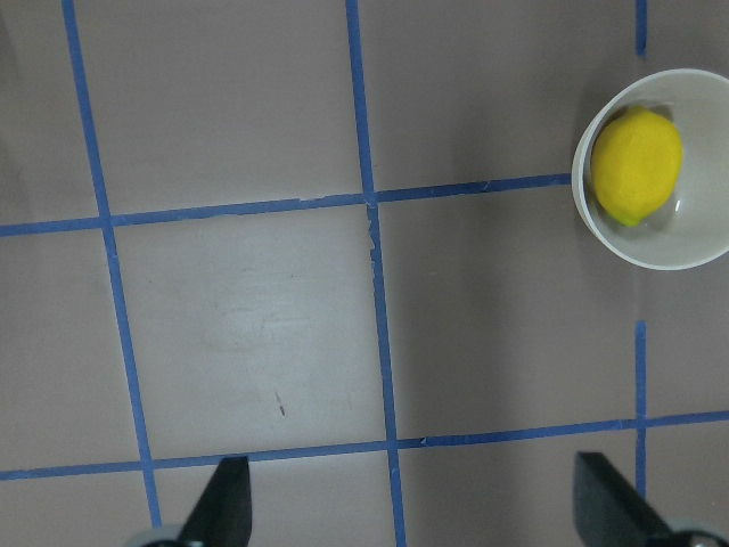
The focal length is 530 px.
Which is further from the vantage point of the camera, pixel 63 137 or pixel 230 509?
pixel 63 137

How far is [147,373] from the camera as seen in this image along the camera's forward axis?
50.3 centimetres

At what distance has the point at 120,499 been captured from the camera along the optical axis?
52.5 centimetres

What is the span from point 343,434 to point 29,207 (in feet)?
1.17

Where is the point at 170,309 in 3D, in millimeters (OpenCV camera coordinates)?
(-183, 31, 492)

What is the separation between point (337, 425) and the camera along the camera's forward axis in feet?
1.68

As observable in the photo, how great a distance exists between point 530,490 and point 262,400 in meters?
0.28

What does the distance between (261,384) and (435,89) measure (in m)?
0.31

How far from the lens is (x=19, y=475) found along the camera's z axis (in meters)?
0.52

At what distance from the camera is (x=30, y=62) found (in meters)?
0.45

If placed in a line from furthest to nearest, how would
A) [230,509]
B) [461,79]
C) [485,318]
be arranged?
1. [485,318]
2. [461,79]
3. [230,509]

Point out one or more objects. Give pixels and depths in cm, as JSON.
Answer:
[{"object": "bowl", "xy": [638, 256], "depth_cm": 42.2}]

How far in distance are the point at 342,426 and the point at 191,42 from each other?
372mm

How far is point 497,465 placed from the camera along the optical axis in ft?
1.70

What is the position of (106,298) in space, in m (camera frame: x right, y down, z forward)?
(-0.242, 0.021, 0.490)

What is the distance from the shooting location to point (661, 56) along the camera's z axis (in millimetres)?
454

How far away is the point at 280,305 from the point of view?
49.1 cm

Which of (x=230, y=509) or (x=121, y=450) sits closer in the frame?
(x=230, y=509)
